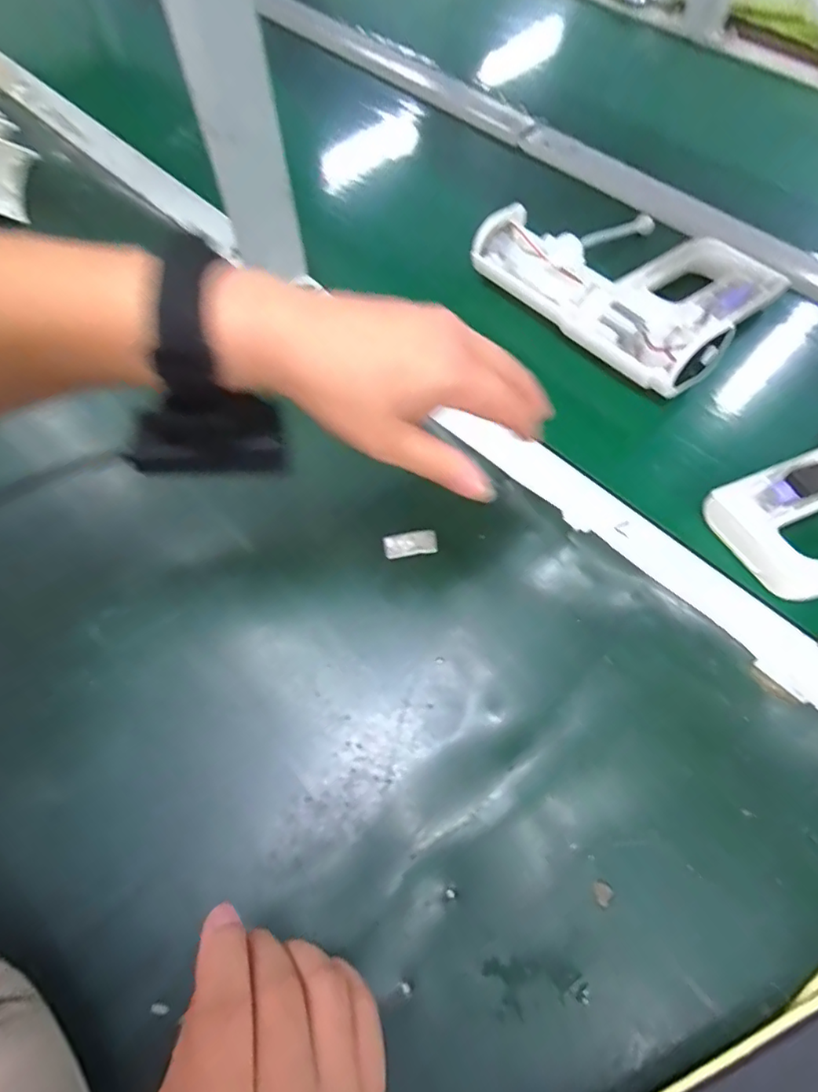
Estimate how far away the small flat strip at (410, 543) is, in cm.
36.8
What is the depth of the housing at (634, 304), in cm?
46.0
